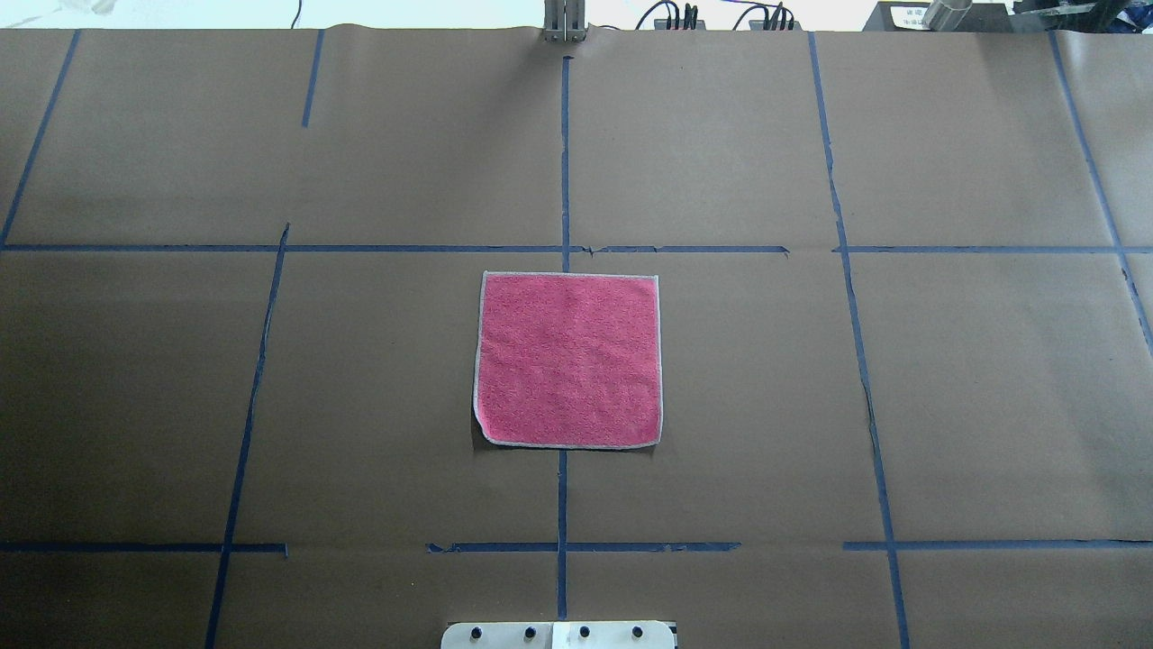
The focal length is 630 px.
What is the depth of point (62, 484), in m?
0.766
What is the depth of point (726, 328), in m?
0.855
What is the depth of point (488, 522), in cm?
76.3
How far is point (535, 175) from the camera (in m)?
0.937
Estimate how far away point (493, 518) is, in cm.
76.4
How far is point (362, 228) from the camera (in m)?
0.902
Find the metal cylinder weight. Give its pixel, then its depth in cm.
(941, 15), 107.7 cm
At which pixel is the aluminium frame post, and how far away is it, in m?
(564, 19), 0.990 m
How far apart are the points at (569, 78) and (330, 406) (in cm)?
61.4
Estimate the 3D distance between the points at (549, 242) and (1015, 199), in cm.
69.1
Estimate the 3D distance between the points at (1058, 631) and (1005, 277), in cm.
45.4
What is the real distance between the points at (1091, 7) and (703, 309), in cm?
98.0
